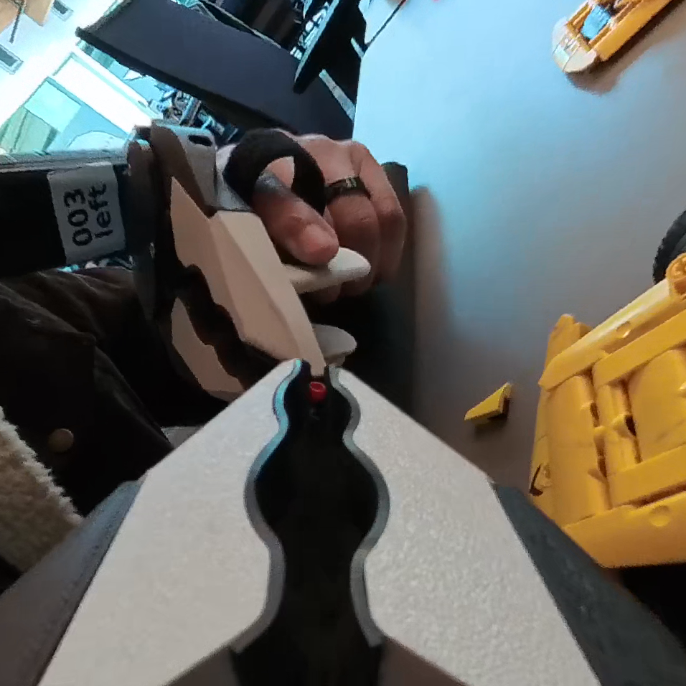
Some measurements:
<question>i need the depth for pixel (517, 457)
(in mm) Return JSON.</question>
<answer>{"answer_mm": 207}</answer>
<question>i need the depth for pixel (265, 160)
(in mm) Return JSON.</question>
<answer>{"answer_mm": 201}</answer>
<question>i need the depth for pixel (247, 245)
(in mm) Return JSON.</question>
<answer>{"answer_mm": 177}</answer>
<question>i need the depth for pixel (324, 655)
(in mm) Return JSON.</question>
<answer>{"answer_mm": 196}</answer>
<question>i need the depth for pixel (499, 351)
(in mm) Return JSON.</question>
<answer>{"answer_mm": 249}</answer>
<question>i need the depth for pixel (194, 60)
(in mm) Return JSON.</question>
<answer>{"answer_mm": 1161}</answer>
